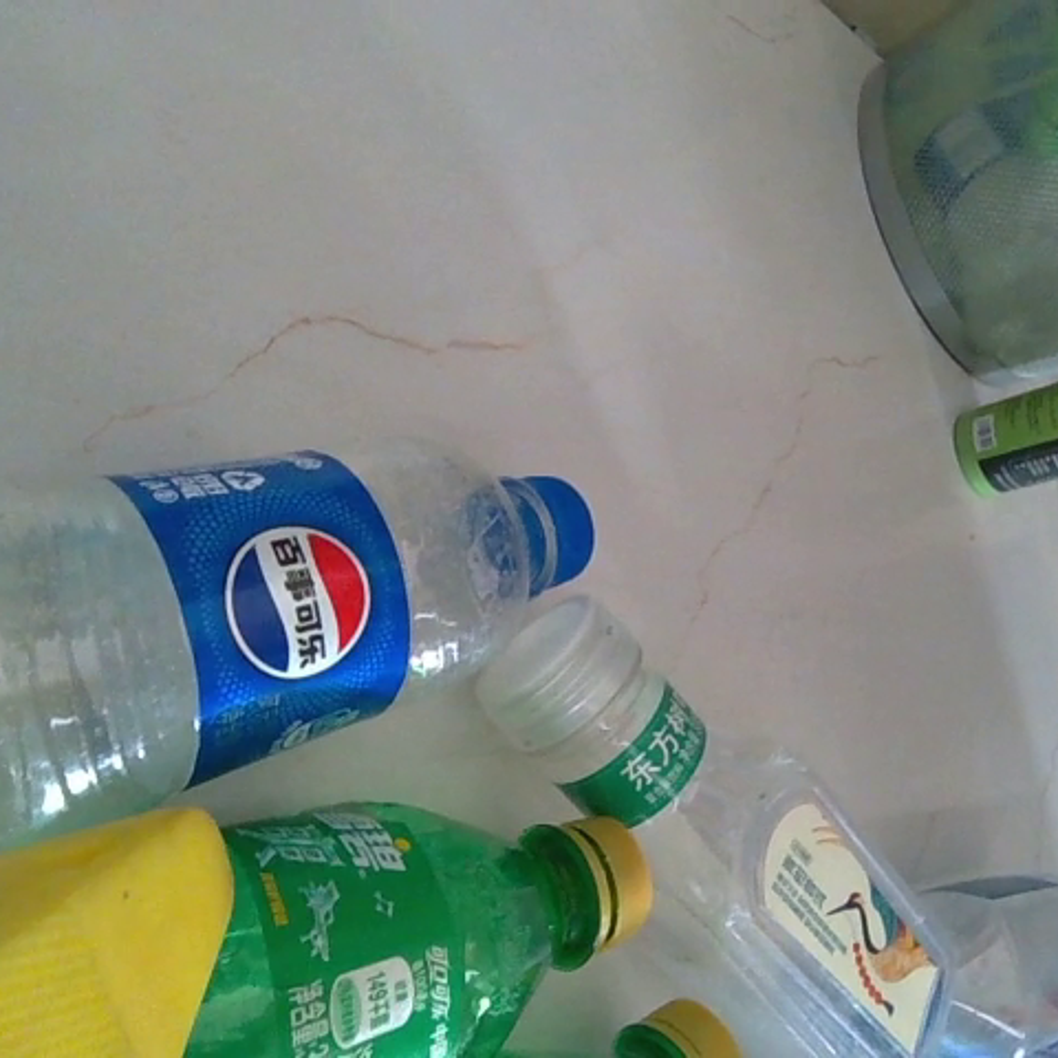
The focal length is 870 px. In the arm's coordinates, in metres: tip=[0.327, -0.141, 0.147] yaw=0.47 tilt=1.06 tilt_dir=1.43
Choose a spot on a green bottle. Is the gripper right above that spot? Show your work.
Green bottle: at (378, 926)
Spot straight below the gripper: (324, 849)
Offset right in the picture ≈ 0.006 m
Offset up in the picture ≈ -0.012 m
Picture right, in the arm's axes = (cos(yaw), sin(yaw)) = (cos(0.47), sin(0.47)) = (0.892, 0.453)
Picture up, in the arm's axes = (-sin(yaw), cos(yaw)) = (-0.453, 0.892)
Move = offset right * picture right + offset up * picture up = 0.006 * (0.892, 0.453) + (-0.012) * (-0.453, 0.892) = (0.011, -0.008) m
Goal = tip + move = (0.327, -0.141) + (0.011, -0.008) = (0.338, -0.149) m
Length of the move = sqrt(0.011^2 + (-0.008)^2) = 0.014 m
Lined up (within 0.02 m)? 0.014 < 0.02, so yes
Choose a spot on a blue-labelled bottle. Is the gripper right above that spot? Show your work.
Blue-labelled bottle: at (201, 640)
Spot straight below the gripper: (324, 849)
Offset right in the picture ≈ -0.028 m
Offset up in the picture ≈ 0.032 m
Picture right, in the arm's axes = (cos(yaw), sin(yaw)) = (cos(0.47), sin(0.47)) = (0.892, 0.453)
Picture up, in the arm's axes = (-sin(yaw), cos(yaw)) = (-0.453, 0.892)
Move = offset right * picture right + offset up * picture up = -0.028 * (0.892, 0.453) + 0.032 * (-0.453, 0.892) = (-0.039, 0.016) m
Goal = tip + move = (0.327, -0.141) + (-0.039, 0.016) = (0.288, -0.125) m
Length of the move = sqrt((-0.039)^2 + 0.016^2) = 0.042 m
Lined up (within 0.02 m)? 0.042 >= 0.02, so no
